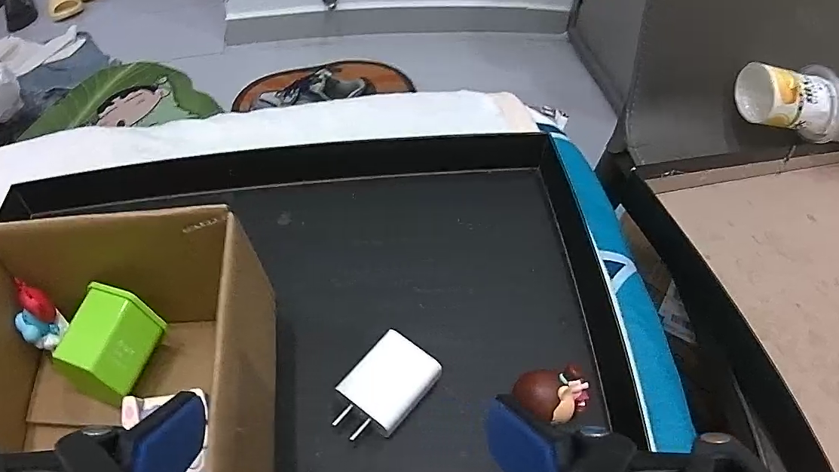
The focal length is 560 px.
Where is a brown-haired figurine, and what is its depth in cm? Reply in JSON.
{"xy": [552, 392], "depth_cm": 26.8}
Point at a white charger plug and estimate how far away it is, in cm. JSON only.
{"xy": [390, 384], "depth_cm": 29.2}
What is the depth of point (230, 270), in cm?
24.3
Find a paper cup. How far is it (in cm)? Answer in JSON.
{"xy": [797, 102], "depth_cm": 40.6}
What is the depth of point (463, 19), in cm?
135.4
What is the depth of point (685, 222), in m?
0.41
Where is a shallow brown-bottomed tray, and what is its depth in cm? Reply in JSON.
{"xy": [797, 313], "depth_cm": 34.4}
